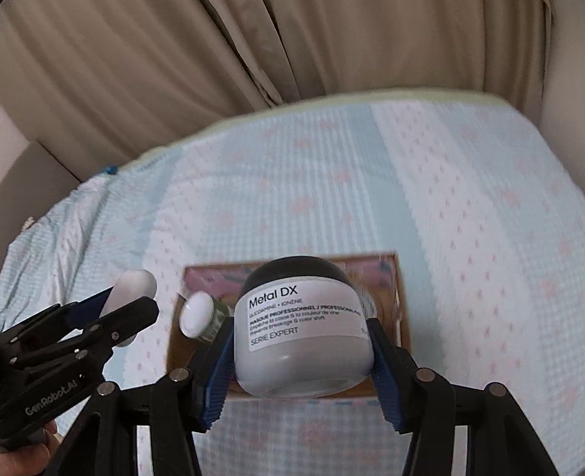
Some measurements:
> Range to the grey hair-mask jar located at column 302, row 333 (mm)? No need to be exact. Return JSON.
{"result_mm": 78}
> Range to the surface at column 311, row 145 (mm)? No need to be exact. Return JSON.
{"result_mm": 584}
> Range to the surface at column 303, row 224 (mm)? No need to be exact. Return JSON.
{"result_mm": 473}
